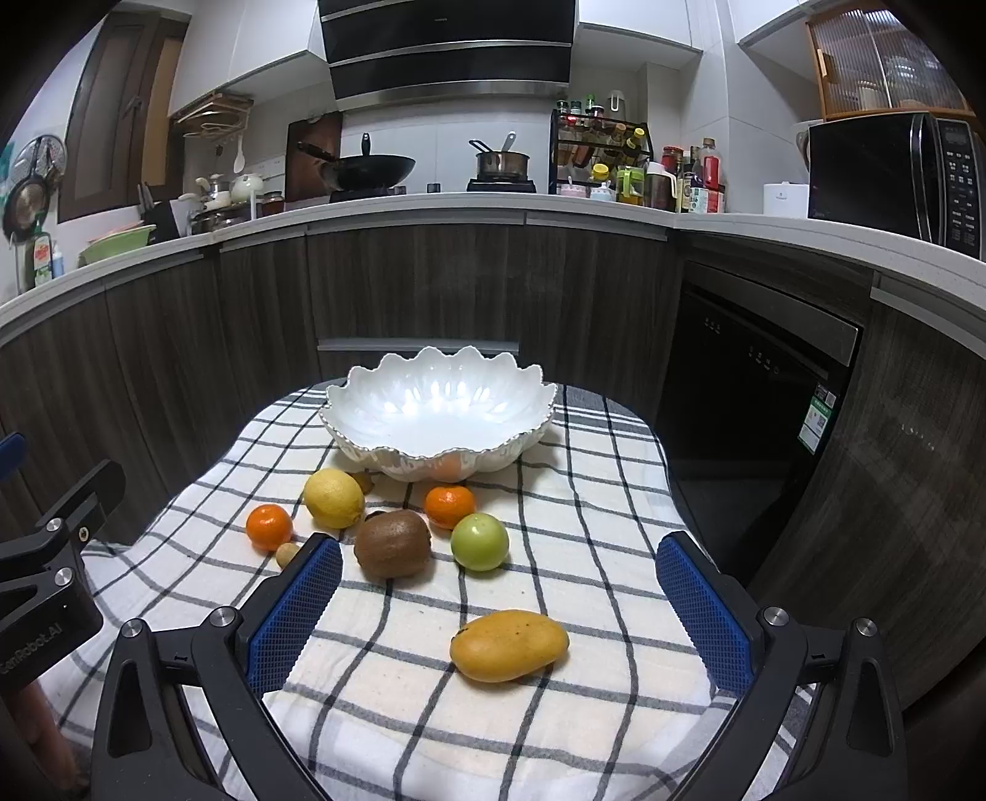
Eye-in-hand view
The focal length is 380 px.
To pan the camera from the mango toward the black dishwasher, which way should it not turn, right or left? left
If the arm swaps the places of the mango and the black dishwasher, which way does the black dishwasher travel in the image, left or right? left
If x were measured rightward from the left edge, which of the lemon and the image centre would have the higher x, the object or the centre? the centre
